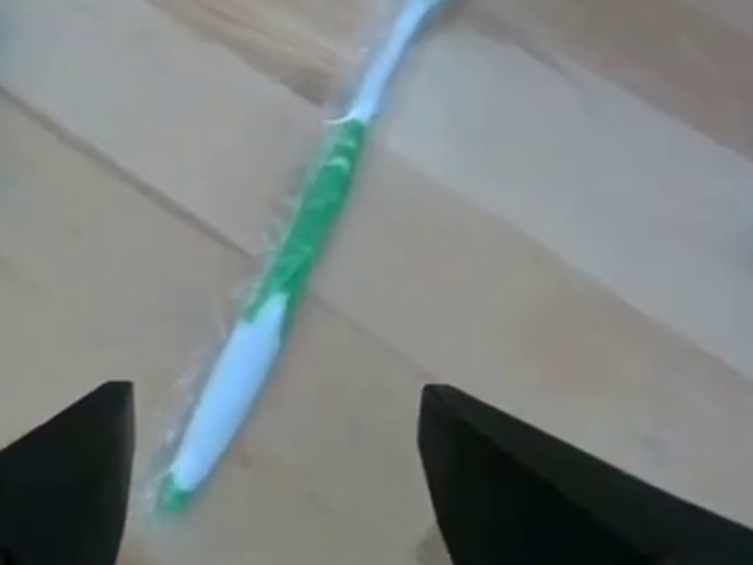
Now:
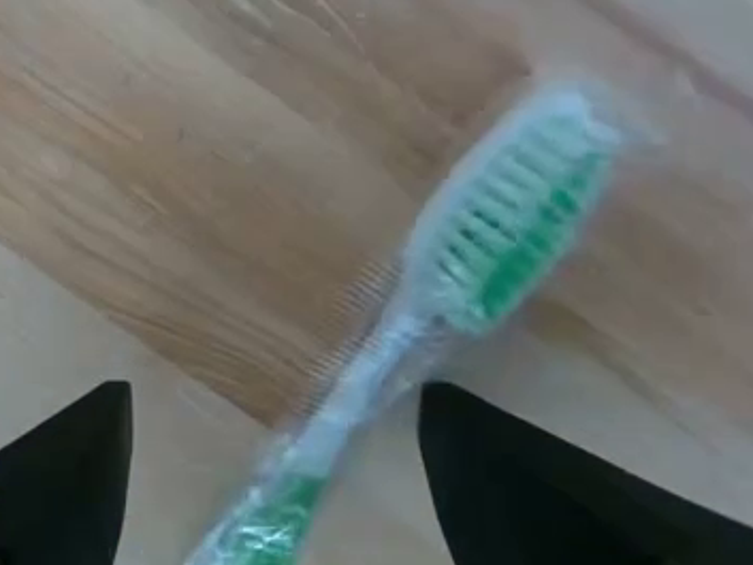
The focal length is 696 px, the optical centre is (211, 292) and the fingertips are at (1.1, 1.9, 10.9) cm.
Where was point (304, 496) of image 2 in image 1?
[354, 133]
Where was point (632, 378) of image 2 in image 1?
[536, 53]
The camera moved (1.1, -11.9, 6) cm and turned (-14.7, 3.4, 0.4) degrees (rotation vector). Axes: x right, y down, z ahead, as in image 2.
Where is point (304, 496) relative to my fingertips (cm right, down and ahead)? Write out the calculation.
Same point in image 1: (354, 133)
Lens distortion: small
With the camera's turn undone = (354, 133) rotated by (14.7, -3.4, -0.4) degrees = (321, -69)
Parallax in y = -69 - 496 = -565 px
Pixels from centre = -69 - 292 = -361 px
Depth = (focal length * move down - pixels from centre * move ahead) / parallax = (696 * (-11.9) - (-361) * 6) / (-565) = (-8282.4 - (-2166)) / (-565) = -6116.4 / (-565) = 10.8 cm
Right of the camera = (x - centre x) * depth / focal length = (304 - 211) * 10.8 / 696 = 1.4 cm
Down from the camera = (y - centre y) * depth / focal length = (496 - 292) * 10.8 / 696 = 3.2 cm
From the fingertips = (right, down, depth) - fingertips = (1.4, 3.2, 10.8) - (1.1, 1.9, 10.9) = (0.3, 1.3, -0.1) cm
Would the fingertips close on that exact spot? maybe
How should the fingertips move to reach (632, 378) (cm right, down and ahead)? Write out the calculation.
Same point in image 1: (536, 53)
Lens distortion: small
With the camera's turn undone = (536, 53) rotated by (14.7, -3.4, -0.4) degrees = (524, -163)
Parallax in y = -163 - 378 = -541 px
Pixels from centre = -163 - 292 = -455 px
Depth = (focal length * move down - pixels from centre * move ahead) / parallax = (696 * (-11.9) - (-455) * 6) / (-541) = (-8282.4 - (-2730)) / (-541) = -5552.4 / (-541) = 10.3 cm
Right of the camera = (x - centre x) * depth / focal length = (632 - 211) * 10.3 / 696 = 6.2 cm
Down from the camera = (y - centre y) * depth / focal length = (378 - 292) * 10.3 / 696 = 1.3 cm
From the fingertips = (right, down, depth) - fingertips = (6.2, 1.3, 10.3) - (1.1, 1.9, 10.9) = (5.1, -0.6, -0.6) cm
Would the fingertips close on that exact spot? no
